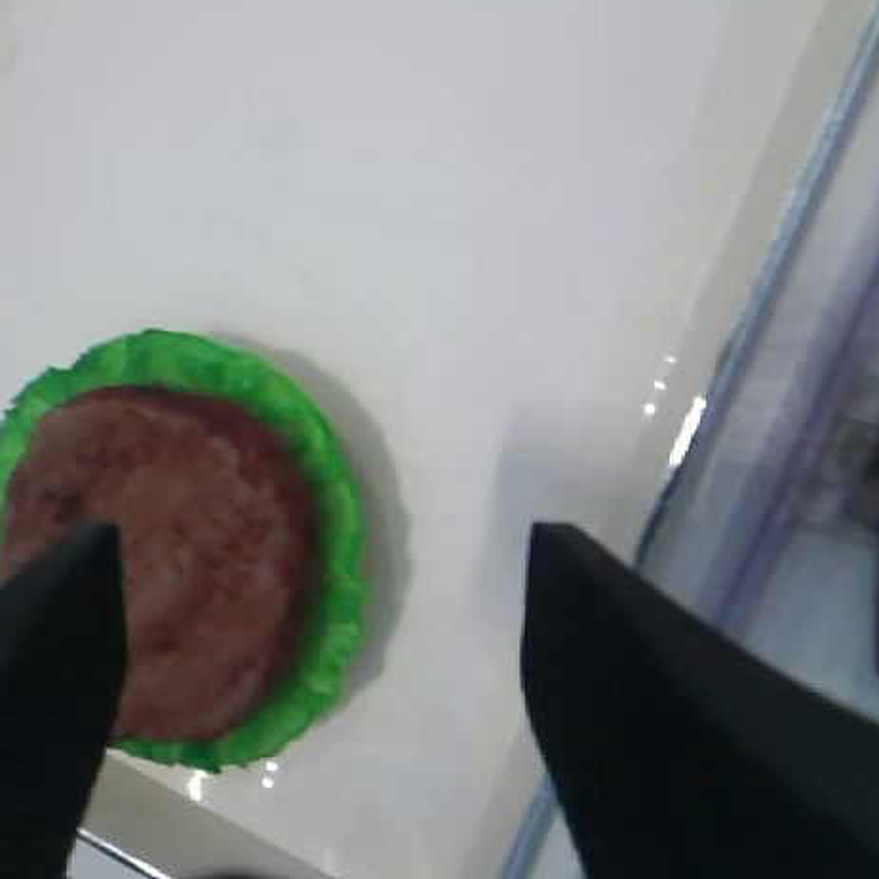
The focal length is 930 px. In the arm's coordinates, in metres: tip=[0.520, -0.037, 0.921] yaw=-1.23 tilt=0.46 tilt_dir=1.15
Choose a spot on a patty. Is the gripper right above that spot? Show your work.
Patty: pixel (158, 558)
Going straight down, the gripper lands at: (490, 456)
Offset right in the image ≈ -0.071 m
Offset up in the image ≈ -0.021 m
Image right, in the arm's axes = (cos(yaw), sin(yaw)) = (cos(-1.23), sin(-1.23)) = (0.334, -0.942)
Image up, in the arm's axes = (-sin(yaw), cos(yaw)) = (0.942, 0.334)
Move = offset right × image right + offset up × image up = -0.071 × (0.334, -0.942) + (-0.021) × (0.942, 0.334) = (-0.043, 0.060) m
Goal = tip + move = (0.520, -0.037) + (-0.043, 0.060) = (0.477, 0.023) m
Distance to move = √((-0.043)² + 0.060²) = 0.074 m
Lined up (within 0.02 m)? 0.074 ≥ 0.02, so no
